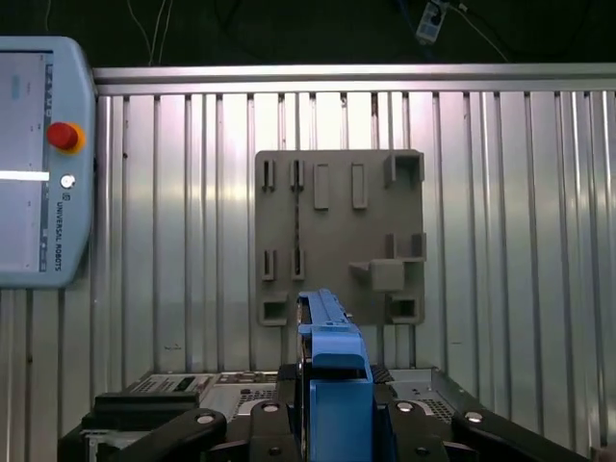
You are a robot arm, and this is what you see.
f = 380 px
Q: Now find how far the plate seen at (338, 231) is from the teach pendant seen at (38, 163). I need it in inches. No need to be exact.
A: Around 14 in
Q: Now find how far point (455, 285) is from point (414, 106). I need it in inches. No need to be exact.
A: Around 9 in
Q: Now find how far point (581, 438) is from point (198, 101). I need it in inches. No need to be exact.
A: Around 25 in
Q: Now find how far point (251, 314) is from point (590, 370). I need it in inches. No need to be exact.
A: Around 17 in
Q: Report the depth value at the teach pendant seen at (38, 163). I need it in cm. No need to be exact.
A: Around 45 cm
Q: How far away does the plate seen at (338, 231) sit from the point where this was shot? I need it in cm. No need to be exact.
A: Around 47 cm
